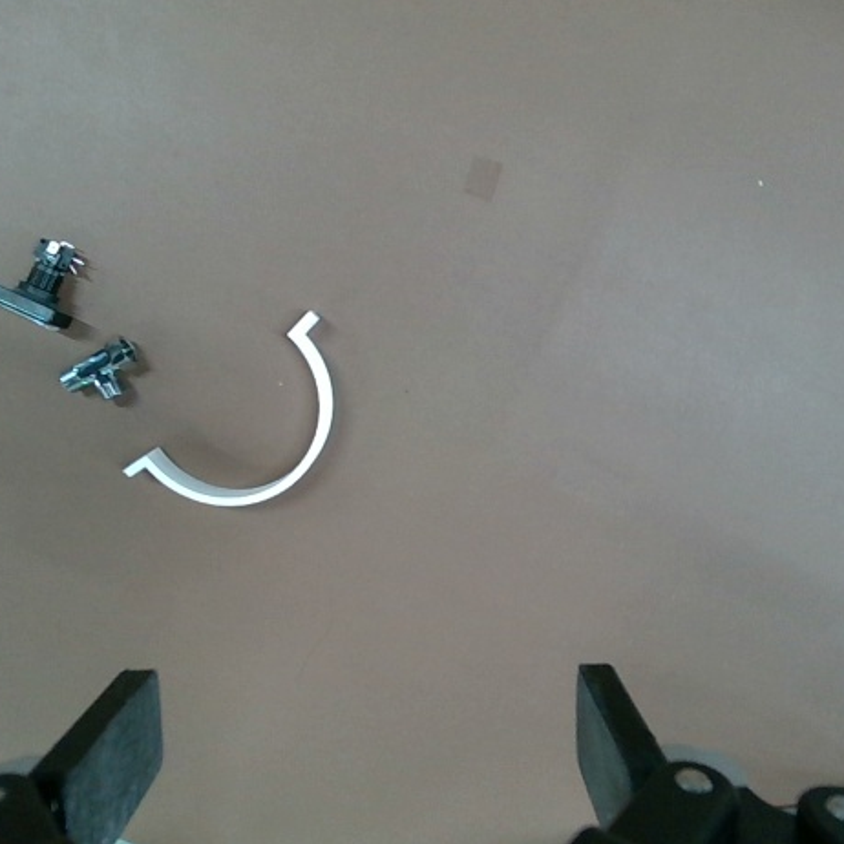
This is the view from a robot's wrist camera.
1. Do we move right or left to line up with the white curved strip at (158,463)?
Left.
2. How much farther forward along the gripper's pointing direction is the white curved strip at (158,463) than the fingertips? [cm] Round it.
Around 39 centimeters.
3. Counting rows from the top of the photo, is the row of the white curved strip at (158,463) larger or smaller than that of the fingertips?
Smaller.
